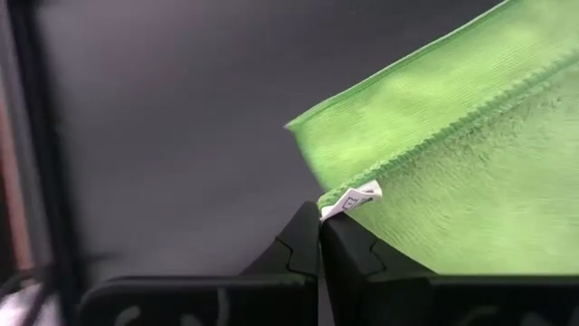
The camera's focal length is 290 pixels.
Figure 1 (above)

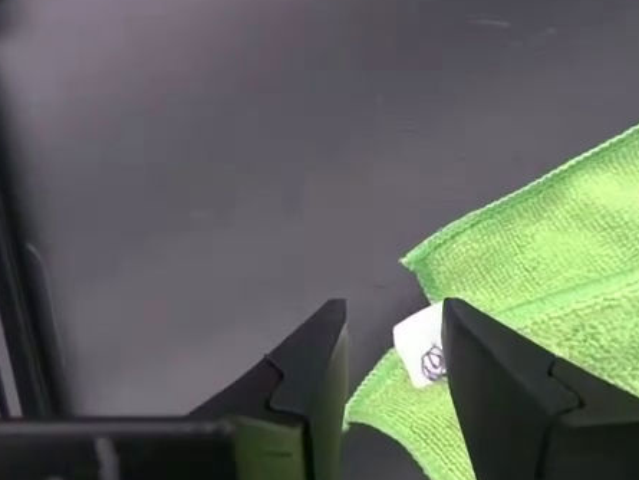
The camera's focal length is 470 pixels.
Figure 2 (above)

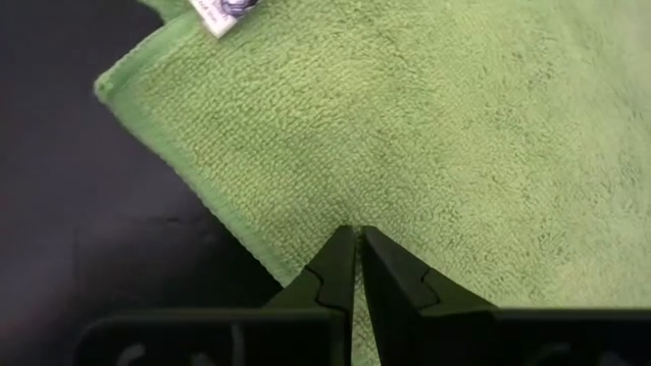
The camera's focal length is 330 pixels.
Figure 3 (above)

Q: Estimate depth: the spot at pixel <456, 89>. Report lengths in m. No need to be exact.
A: Approx. 0.12 m.
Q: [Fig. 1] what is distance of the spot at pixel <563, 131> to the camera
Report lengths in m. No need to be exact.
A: Approx. 0.14 m.
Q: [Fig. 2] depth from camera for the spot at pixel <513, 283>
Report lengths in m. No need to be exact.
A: Approx. 0.15 m.
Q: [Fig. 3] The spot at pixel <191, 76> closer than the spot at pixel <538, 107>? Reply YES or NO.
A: YES.
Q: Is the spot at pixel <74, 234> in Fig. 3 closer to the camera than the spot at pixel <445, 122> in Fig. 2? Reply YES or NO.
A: YES.
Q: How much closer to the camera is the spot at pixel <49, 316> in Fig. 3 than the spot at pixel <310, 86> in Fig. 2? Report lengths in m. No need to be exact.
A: 0.10 m.
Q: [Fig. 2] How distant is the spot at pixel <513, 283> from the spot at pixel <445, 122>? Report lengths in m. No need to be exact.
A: Approx. 0.06 m.
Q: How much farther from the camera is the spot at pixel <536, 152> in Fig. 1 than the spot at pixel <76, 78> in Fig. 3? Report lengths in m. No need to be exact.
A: 0.05 m.
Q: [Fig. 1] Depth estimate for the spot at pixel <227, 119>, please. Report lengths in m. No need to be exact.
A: Approx. 0.20 m.
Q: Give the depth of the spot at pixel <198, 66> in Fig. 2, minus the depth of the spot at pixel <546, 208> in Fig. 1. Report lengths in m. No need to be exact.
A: 0.07 m.
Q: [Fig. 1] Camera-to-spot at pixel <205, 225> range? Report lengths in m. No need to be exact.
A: Approx. 0.19 m.
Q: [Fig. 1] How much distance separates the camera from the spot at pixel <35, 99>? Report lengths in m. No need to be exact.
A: Approx. 0.23 m.
